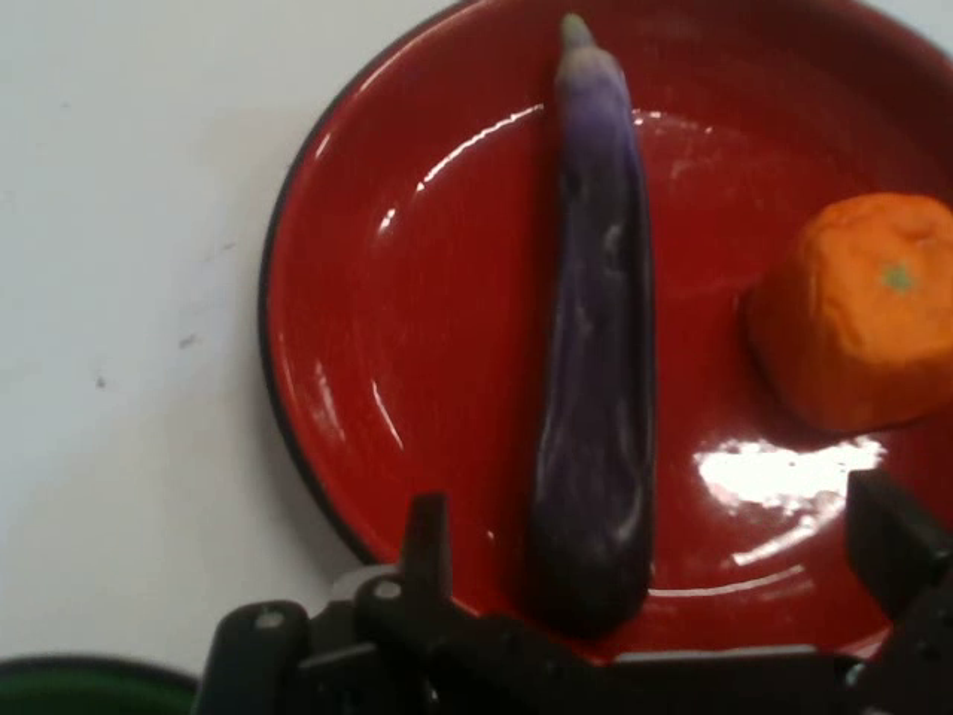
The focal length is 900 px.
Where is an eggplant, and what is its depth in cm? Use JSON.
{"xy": [593, 480], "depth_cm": 24.4}
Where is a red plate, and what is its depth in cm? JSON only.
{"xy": [408, 274], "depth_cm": 30.4}
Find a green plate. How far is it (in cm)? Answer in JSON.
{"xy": [37, 685], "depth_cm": 23.0}
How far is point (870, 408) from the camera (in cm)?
25.7
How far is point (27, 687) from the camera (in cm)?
23.0
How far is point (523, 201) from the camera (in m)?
0.316
